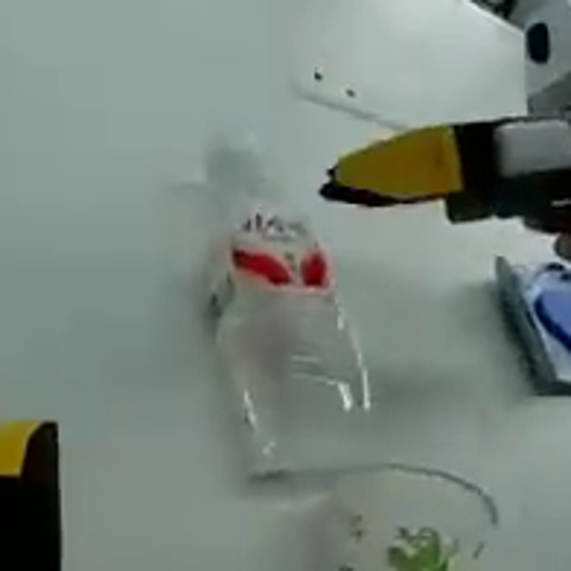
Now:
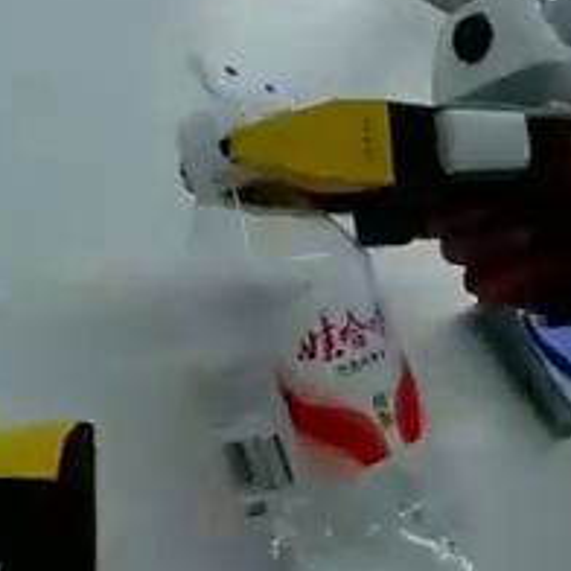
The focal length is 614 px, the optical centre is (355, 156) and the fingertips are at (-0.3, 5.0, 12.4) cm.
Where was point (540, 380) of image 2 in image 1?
[534, 347]
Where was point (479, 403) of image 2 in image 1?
[480, 370]
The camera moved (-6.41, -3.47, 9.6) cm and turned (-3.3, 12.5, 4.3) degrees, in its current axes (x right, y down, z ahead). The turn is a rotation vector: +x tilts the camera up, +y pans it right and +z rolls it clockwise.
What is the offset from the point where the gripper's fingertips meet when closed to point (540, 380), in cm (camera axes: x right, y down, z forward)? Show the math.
In image 1: (534, 347)
Lens distortion: large, but it mostly cancels out here
Without the rotation = (534, 347) rotated by (3.3, -12.5, -4.3) degrees = (405, 294)
Disparity in x = 405 - 540 = -135 px
Pixels from centre = 405 - 355 = 50 px
Depth = (focal length · move right - pixels from centre · move ahead) / disparity = (614 · (-6.41) - 50 · 9.6) / (-135) = (-3935.74 - 480) / (-135) = -4415.74 / (-135) = 32.7 cm
Right of the camera ≈ 10.7 cm
Down from the camera ≈ 12.9 cm
Offset = (right, down, depth) - fingertips = (10.7, 12.9, 32.7) - (-0.3, 5.0, 12.4) = (11.0, 7.9, 20.3) cm
Would closing now pinch that exact spot? no
